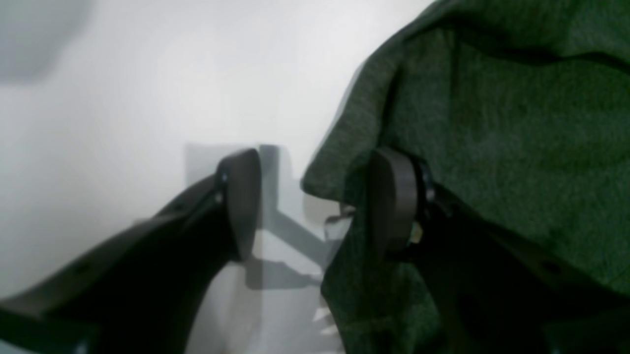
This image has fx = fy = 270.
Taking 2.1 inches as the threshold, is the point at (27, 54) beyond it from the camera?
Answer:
Yes
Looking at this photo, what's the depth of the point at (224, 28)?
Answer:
10.1 centimetres
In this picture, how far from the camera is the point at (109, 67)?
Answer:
10.3 centimetres
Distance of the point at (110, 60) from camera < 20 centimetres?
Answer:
Yes
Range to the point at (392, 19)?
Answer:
10.3 centimetres
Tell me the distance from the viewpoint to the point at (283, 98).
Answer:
10.8 centimetres
